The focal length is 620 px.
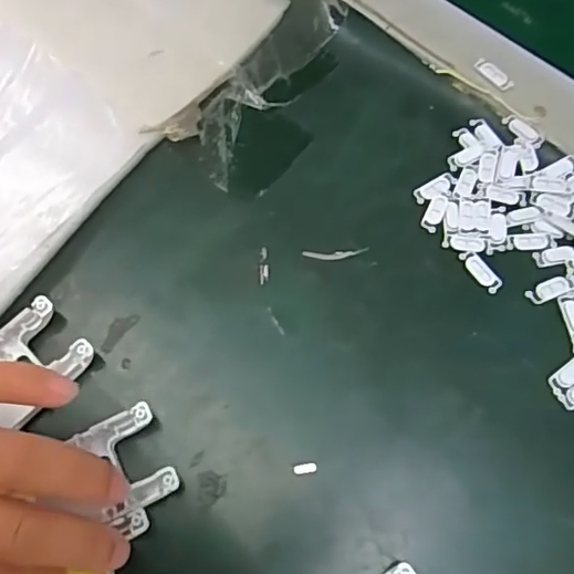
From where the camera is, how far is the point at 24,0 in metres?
0.349

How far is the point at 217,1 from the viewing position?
13.79 inches

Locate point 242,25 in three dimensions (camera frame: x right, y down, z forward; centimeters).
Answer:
(-2.5, -14.8, 34.6)

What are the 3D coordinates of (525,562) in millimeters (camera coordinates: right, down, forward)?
(96, 111, 259)

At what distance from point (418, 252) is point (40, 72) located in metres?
0.224

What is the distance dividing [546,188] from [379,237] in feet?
0.289

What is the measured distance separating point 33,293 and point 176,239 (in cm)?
7.1

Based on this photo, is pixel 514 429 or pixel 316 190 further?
pixel 316 190

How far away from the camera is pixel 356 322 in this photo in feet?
0.957

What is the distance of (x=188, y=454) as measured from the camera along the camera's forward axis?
0.278m

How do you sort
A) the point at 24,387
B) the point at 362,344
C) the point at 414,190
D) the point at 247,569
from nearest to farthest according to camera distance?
the point at 24,387 < the point at 247,569 < the point at 362,344 < the point at 414,190

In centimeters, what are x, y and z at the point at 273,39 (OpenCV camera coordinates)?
(-0.8, -14.1, 34.9)

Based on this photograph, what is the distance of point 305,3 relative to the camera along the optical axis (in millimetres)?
354

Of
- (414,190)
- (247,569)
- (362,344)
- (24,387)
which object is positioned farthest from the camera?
(414,190)

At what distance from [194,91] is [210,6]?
6.0 centimetres

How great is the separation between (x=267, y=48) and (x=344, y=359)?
183 mm

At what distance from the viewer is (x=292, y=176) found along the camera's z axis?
0.323 m

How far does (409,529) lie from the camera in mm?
261

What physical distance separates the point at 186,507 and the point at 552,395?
0.550 ft

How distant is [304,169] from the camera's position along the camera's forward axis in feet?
1.066

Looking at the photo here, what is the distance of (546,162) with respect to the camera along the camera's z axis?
12.58 inches

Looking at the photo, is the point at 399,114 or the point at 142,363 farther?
the point at 399,114

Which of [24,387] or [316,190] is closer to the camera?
[24,387]
